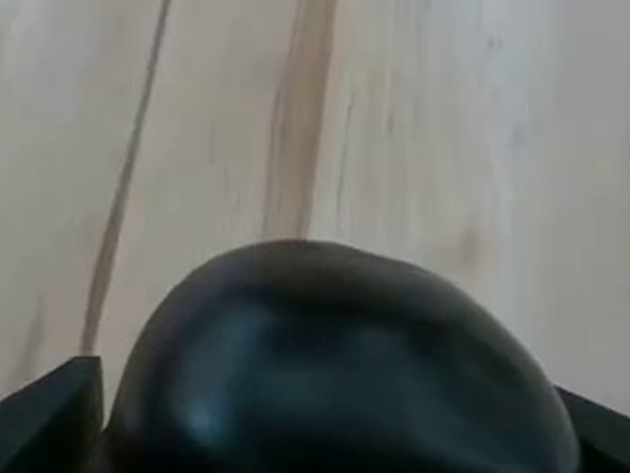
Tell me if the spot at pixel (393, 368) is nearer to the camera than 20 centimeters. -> yes
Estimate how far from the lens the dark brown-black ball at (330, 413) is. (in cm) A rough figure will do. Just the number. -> 7
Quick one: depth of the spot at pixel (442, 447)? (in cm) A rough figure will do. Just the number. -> 7
